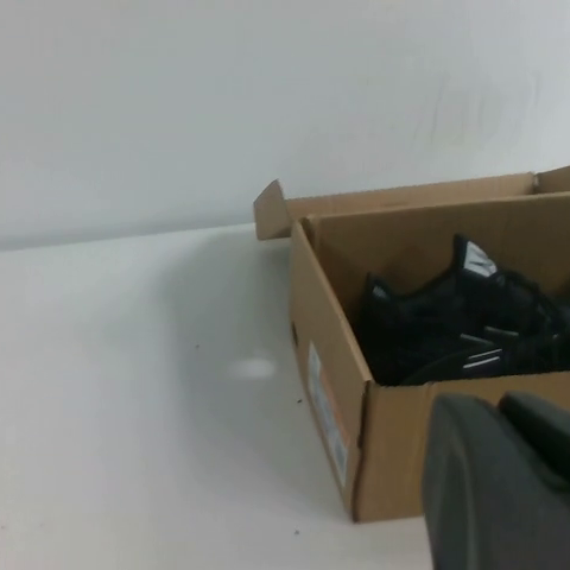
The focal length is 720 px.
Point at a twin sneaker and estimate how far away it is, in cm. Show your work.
Position in the image: (480, 321)
Endpoints: (360, 317), (551, 299)
Span in the image = sqrt((551 - 360)**2 + (317 - 299)**2) = 192 px
True span ~ 15.0 cm
Depth = focal length * true span / span in the image = 720 * 15.0 / 192 = 56.2 cm
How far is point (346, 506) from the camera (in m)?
0.51
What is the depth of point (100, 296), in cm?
75.1
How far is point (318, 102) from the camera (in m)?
0.80
